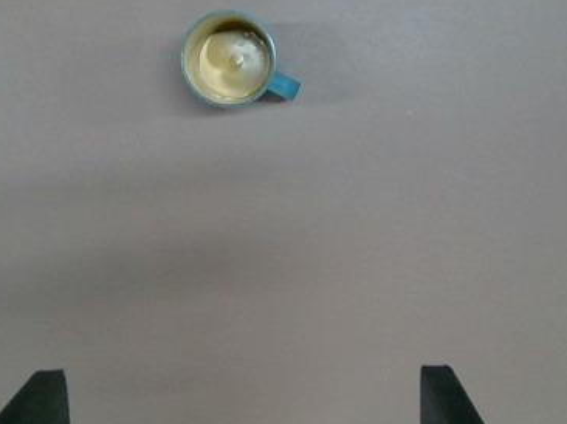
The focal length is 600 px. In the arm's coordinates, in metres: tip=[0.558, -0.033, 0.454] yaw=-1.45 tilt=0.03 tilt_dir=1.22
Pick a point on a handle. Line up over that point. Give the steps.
Handle: pixel (282, 84)
Going straight down, the gripper lands at: (279, 171)
Gap right in the picture ≈ 0.005 m
Gap up in the picture ≈ 0.089 m
Picture right, in the arm's axes = (cos(yaw), sin(yaw)) = (cos(-1.45), sin(-1.45)) = (0.121, -0.993)
Picture up, in the arm's axes = (-sin(yaw), cos(yaw)) = (0.993, 0.121)
Move = gap right · picture right + gap up · picture up = 0.005 · (0.121, -0.993) + 0.089 · (0.993, 0.121) = (0.089, 0.006) m
Goal = tip + move = (0.558, -0.033) + (0.089, 0.006) = (0.647, -0.027) m
Length of the move = √(0.089² + 0.006²) = 0.089 m
Lined up before moving (within 0.02 m)? 0.089 ≥ 0.02, so no
